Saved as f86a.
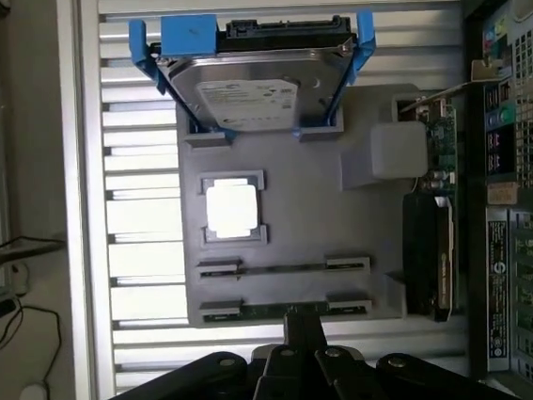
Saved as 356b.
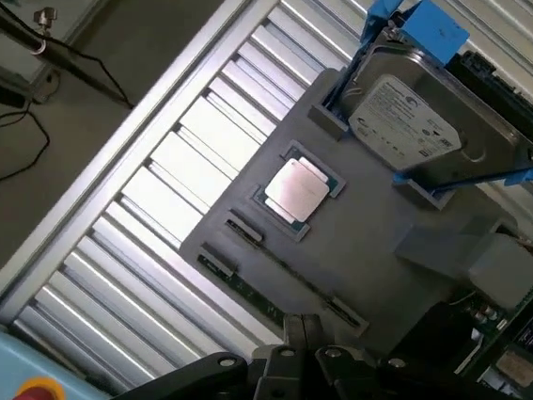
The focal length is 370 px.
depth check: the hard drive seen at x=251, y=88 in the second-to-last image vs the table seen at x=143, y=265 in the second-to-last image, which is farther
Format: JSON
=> {"estimate": "table"}
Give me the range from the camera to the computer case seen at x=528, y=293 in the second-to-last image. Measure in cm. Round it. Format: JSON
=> {"estimate_cm": 29}
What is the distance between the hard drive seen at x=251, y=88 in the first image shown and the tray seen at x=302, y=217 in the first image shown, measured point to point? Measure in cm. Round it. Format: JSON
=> {"estimate_cm": 14}
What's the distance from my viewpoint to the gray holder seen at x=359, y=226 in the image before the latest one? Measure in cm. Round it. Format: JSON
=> {"estimate_cm": 32}
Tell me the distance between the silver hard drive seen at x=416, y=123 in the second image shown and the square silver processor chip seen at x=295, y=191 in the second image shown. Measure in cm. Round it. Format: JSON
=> {"estimate_cm": 11}
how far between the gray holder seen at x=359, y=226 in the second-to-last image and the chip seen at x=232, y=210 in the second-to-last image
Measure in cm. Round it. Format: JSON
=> {"estimate_cm": 11}
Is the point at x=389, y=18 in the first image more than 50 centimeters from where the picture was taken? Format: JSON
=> {"estimate": false}
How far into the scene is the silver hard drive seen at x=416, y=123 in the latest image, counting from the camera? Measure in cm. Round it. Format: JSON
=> {"estimate_cm": 22}
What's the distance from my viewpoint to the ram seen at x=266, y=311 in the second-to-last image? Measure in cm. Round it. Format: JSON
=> {"estimate_cm": 32}
